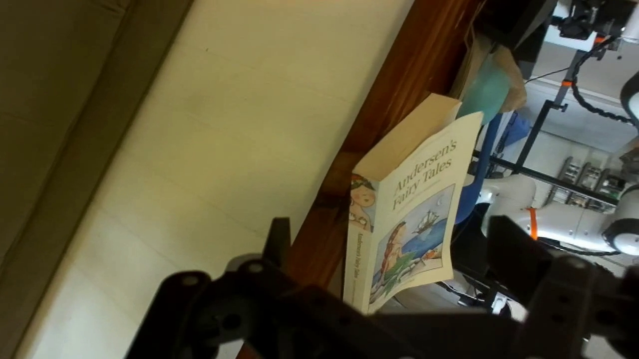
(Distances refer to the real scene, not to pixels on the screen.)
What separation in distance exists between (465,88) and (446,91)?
2.8cm

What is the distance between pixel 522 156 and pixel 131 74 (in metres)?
1.469

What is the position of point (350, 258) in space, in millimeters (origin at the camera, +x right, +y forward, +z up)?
(24, 308, -65)

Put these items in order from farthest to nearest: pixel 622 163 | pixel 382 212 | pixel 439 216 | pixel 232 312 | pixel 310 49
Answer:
1. pixel 622 163
2. pixel 310 49
3. pixel 439 216
4. pixel 382 212
5. pixel 232 312

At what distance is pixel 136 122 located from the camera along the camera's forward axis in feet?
1.689

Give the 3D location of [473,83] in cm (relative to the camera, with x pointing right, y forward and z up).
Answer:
(15.1, 36.6, 9.9)

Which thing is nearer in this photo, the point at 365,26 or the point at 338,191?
the point at 338,191

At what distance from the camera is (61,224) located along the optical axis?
0.494 m

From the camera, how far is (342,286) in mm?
336

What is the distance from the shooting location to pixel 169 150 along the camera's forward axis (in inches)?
18.99

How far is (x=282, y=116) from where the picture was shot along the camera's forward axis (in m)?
0.432

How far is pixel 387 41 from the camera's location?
404mm

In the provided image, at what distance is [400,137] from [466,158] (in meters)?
0.090

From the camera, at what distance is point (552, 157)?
3.238 meters

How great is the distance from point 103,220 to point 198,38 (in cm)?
28.3

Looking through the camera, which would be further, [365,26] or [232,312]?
[365,26]

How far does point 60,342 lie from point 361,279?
0.442m

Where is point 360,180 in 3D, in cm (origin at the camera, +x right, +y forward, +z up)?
(2.6, 24.7, 0.1)

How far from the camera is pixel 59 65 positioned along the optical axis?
1.324 ft

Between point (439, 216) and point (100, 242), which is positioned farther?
point (100, 242)

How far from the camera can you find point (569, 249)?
1.159m

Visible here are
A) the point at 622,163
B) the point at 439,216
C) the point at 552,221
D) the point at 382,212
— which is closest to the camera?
the point at 382,212

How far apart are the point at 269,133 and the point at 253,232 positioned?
0.384 ft
